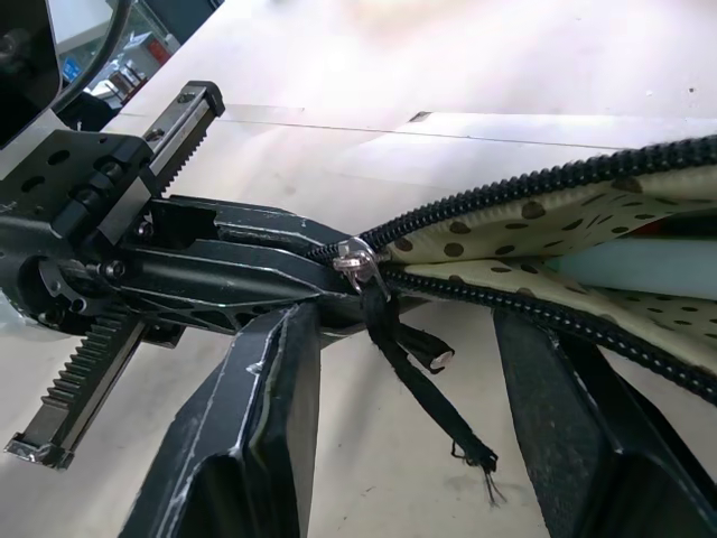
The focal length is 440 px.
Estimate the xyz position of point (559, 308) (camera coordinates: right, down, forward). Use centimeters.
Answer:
(3.3, 0.6, 7.0)

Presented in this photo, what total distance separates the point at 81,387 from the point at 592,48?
0.728 feet

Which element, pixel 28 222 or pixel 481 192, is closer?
pixel 481 192

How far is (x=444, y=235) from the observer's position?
0.080 meters

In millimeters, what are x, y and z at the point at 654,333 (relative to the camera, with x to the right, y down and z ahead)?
(46, 10, 66)

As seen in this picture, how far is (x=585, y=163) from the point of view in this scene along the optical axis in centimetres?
6.4

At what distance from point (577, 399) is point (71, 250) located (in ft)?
0.345

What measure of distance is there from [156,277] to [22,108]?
0.056 meters

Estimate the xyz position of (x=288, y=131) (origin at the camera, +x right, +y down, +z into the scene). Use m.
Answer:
(-0.041, -0.088, 0.280)

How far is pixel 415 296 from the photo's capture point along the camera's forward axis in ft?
0.300

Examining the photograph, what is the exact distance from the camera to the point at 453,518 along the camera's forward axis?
0.389 feet

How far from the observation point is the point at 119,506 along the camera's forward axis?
19.0 cm

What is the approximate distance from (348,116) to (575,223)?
204 millimetres

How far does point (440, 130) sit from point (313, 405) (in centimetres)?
16.4

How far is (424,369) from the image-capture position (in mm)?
141

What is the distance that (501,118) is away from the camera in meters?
0.190

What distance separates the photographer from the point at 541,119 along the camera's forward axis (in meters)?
0.178

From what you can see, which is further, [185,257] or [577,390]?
[185,257]

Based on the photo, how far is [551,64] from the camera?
0.630 feet

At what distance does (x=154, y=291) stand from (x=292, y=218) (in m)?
0.038

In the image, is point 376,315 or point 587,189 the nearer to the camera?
point 587,189
